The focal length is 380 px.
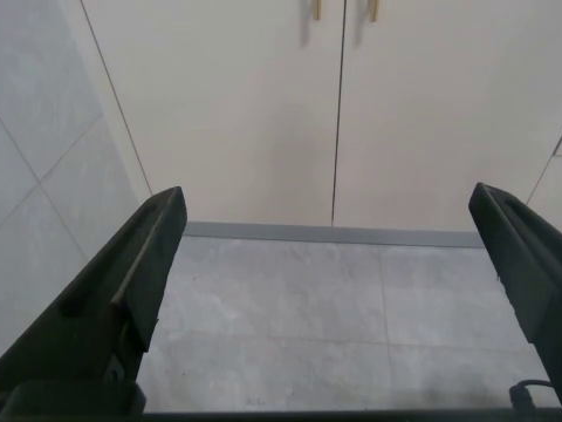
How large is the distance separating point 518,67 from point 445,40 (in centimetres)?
13.6

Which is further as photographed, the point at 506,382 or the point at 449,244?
the point at 449,244

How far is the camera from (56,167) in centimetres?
64.2

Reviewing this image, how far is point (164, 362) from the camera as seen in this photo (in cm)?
80.9

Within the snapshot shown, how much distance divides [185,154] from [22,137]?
0.299m

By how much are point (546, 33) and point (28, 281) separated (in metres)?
0.882

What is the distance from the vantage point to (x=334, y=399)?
28.89 inches

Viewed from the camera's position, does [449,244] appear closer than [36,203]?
No

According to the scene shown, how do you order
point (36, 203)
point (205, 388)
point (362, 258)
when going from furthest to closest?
point (362, 258) > point (205, 388) > point (36, 203)

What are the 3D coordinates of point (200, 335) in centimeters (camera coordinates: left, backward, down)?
(17.6, -85.2, 27.7)

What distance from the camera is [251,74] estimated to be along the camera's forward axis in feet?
2.231

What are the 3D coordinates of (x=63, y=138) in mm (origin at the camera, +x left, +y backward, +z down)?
(360, -655, -120)

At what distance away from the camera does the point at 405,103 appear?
0.684 metres

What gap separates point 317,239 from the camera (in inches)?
40.67

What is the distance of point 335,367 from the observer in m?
0.780

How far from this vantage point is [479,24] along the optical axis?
57.8 cm

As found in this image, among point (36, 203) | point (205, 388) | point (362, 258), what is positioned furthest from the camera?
point (362, 258)

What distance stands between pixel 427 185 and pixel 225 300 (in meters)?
0.534

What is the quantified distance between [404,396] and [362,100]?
57.3cm

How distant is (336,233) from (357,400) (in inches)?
16.46

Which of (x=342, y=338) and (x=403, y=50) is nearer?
(x=403, y=50)

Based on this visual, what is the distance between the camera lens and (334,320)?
0.857 m

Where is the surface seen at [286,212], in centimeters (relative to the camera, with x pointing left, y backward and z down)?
(-1.4, -90.6, 0.5)
